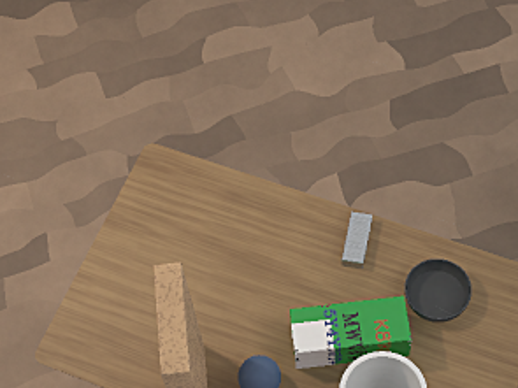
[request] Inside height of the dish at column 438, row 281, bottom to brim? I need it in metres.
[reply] 0.017 metres
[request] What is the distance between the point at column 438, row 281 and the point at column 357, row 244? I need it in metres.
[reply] 0.092 metres
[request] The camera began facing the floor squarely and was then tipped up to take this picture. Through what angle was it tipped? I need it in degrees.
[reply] 30 degrees
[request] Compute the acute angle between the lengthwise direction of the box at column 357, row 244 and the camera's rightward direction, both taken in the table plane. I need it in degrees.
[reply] 78 degrees
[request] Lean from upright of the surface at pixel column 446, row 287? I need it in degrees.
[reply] 90 degrees
